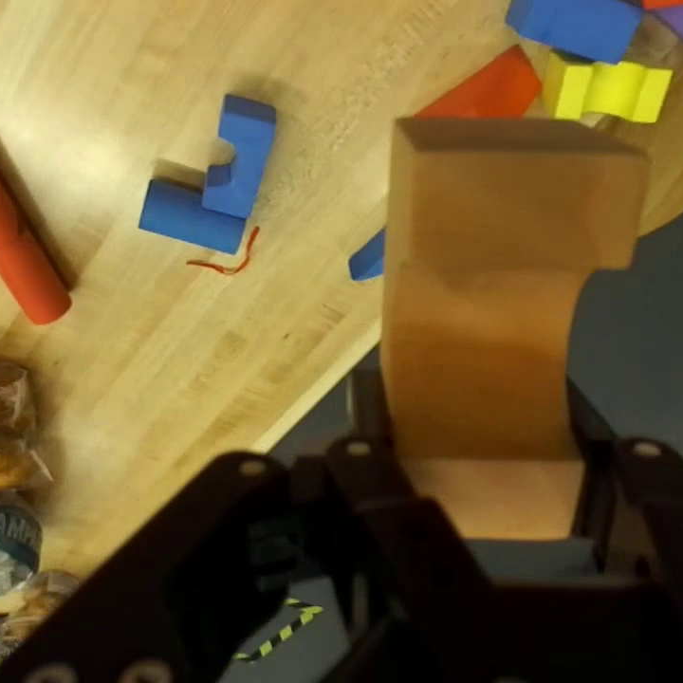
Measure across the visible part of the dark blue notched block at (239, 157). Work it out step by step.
Real size ≈ 8.2 cm
Opposite edges: (227, 213), (253, 101)
Size in pixels = √((253 − 227)² + (213 − 101)²) = 115 px
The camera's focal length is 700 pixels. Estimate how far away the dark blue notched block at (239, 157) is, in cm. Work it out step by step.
Depth = focal length × real size / size in pixels = 700 × 8.2 / 115 = 49.9 cm
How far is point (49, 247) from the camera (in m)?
0.563
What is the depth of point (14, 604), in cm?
89.5
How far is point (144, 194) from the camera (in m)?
0.544
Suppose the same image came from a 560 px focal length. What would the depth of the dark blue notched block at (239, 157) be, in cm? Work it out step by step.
Depth = focal length × real size / size in pixels = 560 × 8.2 / 115 = 39.9 cm
